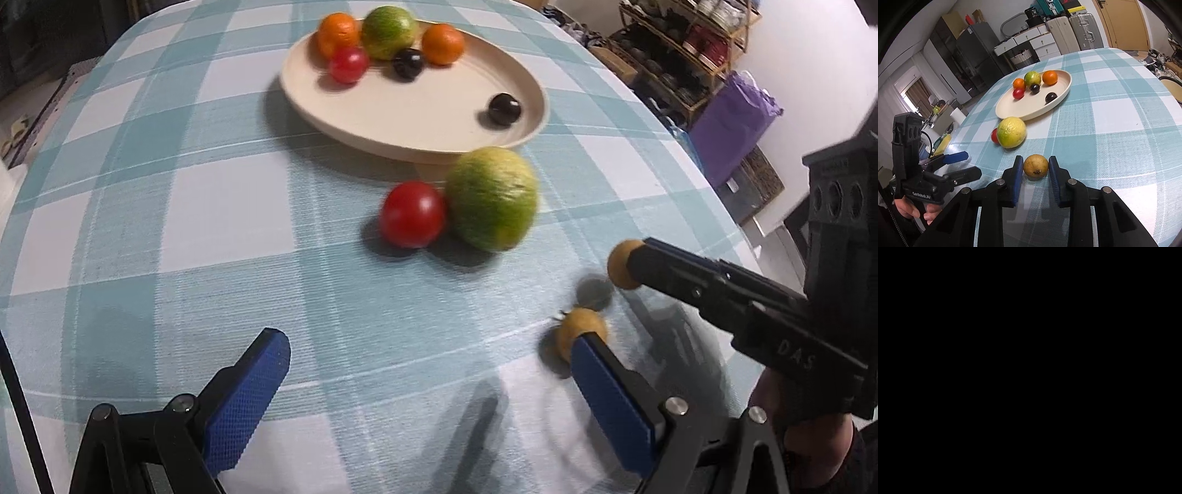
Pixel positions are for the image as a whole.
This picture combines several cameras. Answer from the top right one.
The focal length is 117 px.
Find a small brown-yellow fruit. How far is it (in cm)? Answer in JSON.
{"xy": [1035, 167], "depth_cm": 12.3}
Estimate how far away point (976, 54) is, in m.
1.66
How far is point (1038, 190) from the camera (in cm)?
13.6
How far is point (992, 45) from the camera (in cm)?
167.6
